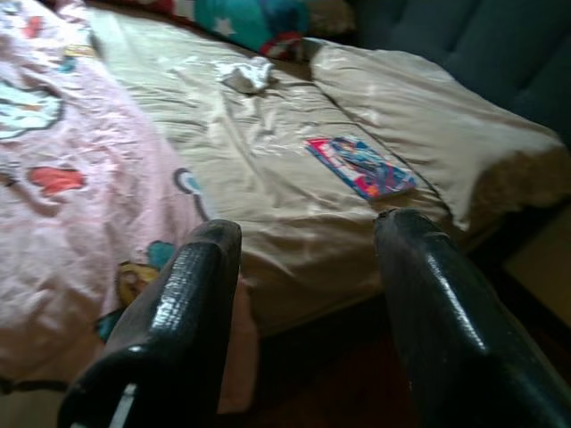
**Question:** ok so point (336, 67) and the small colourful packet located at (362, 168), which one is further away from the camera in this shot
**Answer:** Looks like point (336, 67).

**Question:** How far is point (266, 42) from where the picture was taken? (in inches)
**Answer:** About 42.1 inches.

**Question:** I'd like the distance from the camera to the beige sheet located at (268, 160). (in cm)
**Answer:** Close to 70.6 centimeters.

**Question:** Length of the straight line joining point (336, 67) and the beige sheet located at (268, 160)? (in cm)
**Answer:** Just about 46.8 centimeters.

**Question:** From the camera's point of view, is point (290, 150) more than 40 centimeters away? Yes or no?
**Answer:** yes

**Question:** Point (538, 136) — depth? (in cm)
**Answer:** Roughly 83.4 centimeters from the viewpoint.

